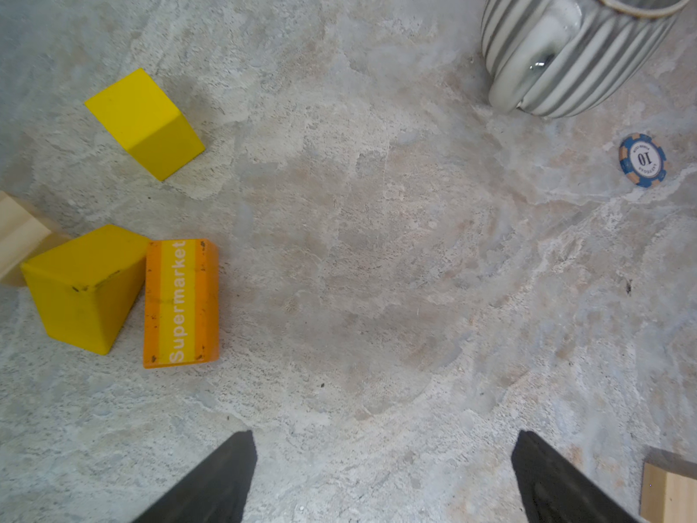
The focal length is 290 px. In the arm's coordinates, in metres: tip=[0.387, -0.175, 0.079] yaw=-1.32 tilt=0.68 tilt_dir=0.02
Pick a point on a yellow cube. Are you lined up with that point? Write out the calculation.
Yellow cube: at (146, 122)
Where the gripper would land, going straight down: (359, 402)
Error right in the picture ~ -0.106 m
Error up in the picture ~ 0.128 m
Picture right, in the arm's axes = (cos(yaw), sin(yaw)) = (cos(-1.32), sin(-1.32)) = (0.248, -0.969)
Picture up, in the arm's axes = (-sin(yaw), cos(yaw)) = (0.969, 0.248)
Move = error right * picture right + error up * picture up = -0.106 * (0.248, -0.969) + 0.128 * (0.969, 0.248) = (0.098, 0.134) m
New position = tip + move = (0.387, -0.175) + (0.098, 0.134) = (0.485, -0.041) m
Distance to move = sqrt(0.098**2 + 0.134**2) = 0.166 m
Lined up (within 0.02 m)? 0.166 >= 0.02, so no
